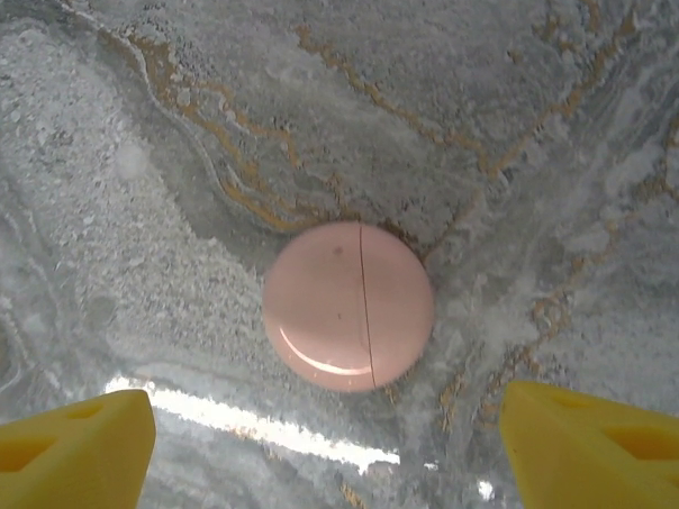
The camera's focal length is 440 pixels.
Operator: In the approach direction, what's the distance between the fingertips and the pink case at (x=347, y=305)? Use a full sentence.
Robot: In the gripper's forward direction, the gap from the tips to the pink case at (x=347, y=305) measures 31 millimeters.
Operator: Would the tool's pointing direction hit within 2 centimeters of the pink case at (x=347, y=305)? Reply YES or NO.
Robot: YES
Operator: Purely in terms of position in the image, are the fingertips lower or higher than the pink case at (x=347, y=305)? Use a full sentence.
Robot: The fingertips are lower in the image.
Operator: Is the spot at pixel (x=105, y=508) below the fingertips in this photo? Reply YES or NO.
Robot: YES.
